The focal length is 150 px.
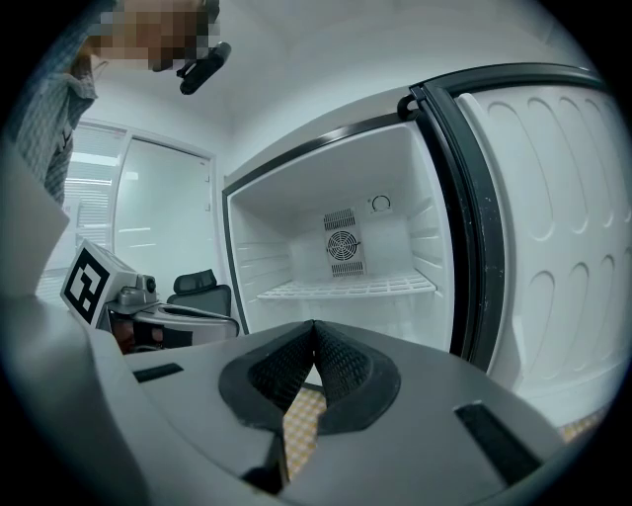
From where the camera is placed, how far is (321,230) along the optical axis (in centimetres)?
43.7

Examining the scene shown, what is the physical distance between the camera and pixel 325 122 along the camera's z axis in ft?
3.407

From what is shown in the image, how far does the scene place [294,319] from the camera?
1.438 feet

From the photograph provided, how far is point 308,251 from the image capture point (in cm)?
45.7

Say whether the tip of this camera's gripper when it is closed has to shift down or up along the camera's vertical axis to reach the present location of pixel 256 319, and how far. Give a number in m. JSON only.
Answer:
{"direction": "down", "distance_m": 0.109}

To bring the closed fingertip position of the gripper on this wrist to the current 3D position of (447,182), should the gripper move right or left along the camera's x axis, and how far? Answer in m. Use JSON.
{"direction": "right", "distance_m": 0.165}

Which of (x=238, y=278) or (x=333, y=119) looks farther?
(x=333, y=119)

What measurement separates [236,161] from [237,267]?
1.663m

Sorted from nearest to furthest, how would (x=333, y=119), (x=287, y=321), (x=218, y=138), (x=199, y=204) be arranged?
(x=287, y=321) → (x=333, y=119) → (x=199, y=204) → (x=218, y=138)

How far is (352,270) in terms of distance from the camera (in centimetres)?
40.5

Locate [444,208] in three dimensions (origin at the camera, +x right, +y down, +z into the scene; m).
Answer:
(0.156, -0.051, 0.145)

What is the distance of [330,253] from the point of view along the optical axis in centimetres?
42.5

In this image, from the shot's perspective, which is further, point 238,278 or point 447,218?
point 238,278

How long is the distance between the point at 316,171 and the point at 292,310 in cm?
38.5

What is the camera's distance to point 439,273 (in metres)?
0.167

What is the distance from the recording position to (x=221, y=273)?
4.393 feet

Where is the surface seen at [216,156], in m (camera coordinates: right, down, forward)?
(-1.158, -1.088, 1.391)

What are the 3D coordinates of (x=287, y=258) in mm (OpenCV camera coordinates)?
(-89, 27, 466)

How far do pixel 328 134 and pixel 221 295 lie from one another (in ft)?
3.827

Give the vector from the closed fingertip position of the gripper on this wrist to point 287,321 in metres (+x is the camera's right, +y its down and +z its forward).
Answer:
(-0.075, 0.157, 0.302)

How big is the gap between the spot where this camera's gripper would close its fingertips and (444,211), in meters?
0.195

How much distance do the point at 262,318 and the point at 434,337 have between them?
0.356m

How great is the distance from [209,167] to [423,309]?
81.76 inches

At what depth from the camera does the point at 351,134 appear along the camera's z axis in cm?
18.5

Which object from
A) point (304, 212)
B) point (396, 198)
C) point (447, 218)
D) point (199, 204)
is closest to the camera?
point (447, 218)

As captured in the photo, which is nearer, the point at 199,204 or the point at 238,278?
the point at 238,278

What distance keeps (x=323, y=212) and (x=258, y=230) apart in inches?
7.52
